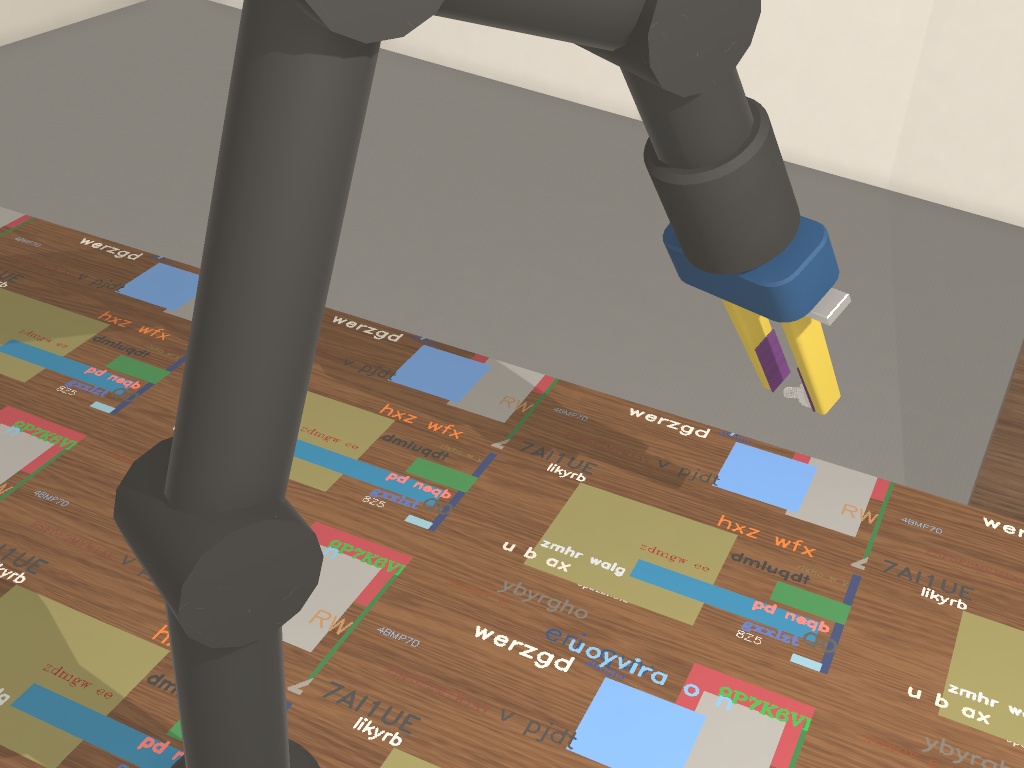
- which one is more distant the point at (234,739) or the point at (222,522)
- The point at (234,739).
- which one is more distant the point at (649,183) or the point at (211,648)
- The point at (649,183).
- which one is more distant the point at (273,518) or the point at (128,126)
- The point at (128,126).
- Estimate the distance between the camera and the point at (226,35).
- Its depth is about 402.0 centimetres.
